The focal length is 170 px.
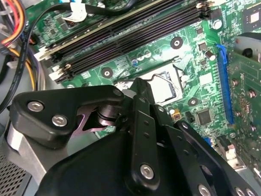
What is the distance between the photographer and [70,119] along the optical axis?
0.248 feet

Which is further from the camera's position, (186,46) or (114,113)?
(186,46)

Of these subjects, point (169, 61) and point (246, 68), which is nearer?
point (246, 68)

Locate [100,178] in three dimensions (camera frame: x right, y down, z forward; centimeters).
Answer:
(-1.1, 2.9, 6.0)

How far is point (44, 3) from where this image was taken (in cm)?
14.2

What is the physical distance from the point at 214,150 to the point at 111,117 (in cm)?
6.8

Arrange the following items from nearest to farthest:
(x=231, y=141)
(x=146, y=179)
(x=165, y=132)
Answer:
1. (x=146, y=179)
2. (x=165, y=132)
3. (x=231, y=141)

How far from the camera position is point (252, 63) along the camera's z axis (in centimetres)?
12.8

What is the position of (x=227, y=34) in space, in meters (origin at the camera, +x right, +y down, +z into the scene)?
(0.094, -0.061, 0.163)

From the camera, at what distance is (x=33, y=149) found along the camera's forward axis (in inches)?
2.67

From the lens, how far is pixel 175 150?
0.082m

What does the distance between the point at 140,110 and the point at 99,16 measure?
0.093 meters

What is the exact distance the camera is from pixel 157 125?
0.354ft

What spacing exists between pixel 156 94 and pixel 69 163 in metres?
0.140

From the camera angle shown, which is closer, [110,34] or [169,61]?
[110,34]

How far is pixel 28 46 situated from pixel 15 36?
0.021m

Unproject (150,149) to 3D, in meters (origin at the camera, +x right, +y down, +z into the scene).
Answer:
(0.009, 0.023, 0.075)

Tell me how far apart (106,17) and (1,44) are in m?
0.080

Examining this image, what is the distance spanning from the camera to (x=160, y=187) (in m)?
0.067

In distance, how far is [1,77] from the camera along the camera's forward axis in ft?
0.588

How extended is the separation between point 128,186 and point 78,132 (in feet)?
0.155

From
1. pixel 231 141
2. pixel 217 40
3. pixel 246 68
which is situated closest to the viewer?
pixel 246 68

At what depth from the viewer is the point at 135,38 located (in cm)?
15.6
